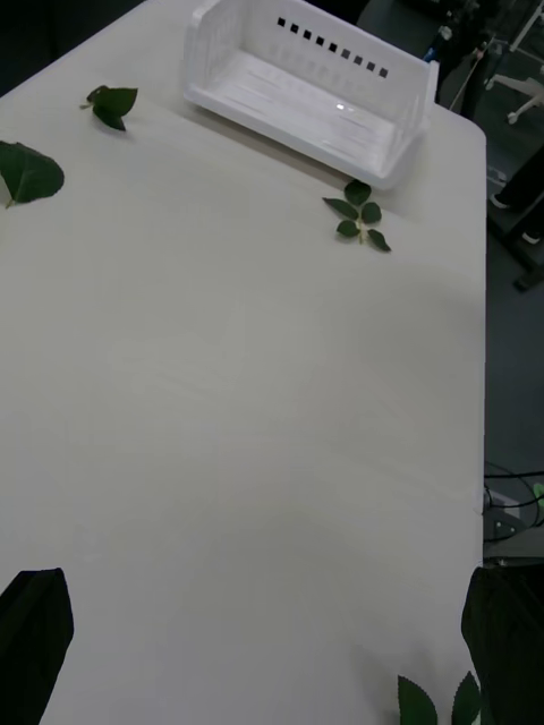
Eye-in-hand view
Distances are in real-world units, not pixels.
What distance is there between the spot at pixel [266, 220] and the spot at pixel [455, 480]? 40.3 cm
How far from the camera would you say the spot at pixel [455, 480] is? 48.0 cm
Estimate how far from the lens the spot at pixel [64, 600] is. 10.4 cm
